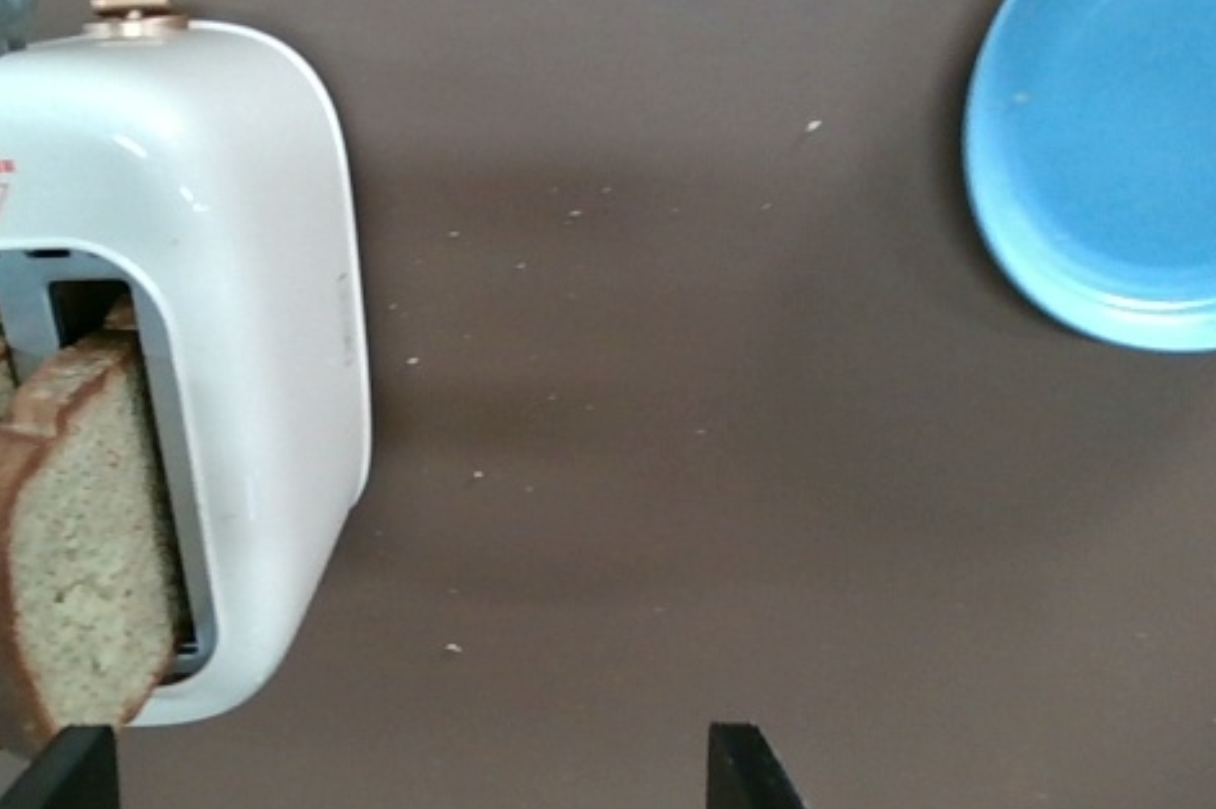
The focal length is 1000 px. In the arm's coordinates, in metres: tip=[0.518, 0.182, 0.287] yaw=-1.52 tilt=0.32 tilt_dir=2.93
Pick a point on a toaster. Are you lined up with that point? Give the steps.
Toaster: pixel (202, 331)
Where the gripper would land: (511, 247)
Gap right in the picture ≈ -0.080 m
Gap up in the picture ≈ 0.022 m (measured parallel to the ground, though from here the point appears below the landing spot)
Picture right, in the arm's axes = (cos(yaw), sin(yaw)) = (cos(-1.52), sin(-1.52)) = (0.051, -0.999)
Picture up, in the arm's axes = (-sin(yaw), cos(yaw)) = (0.999, 0.051)
Move = gap right × picture right + gap up × picture up = -0.080 × (0.051, -0.999) + 0.022 × (0.999, 0.051) = (0.018, 0.081) m
Target = tip + move = (0.518, 0.182) + (0.018, 0.081) = (0.536, 0.263) m
Length of the move = √(0.018² + 0.081²) = 0.083 m
Lined up (within 0.02 m)? 0.083 ≥ 0.02, so no
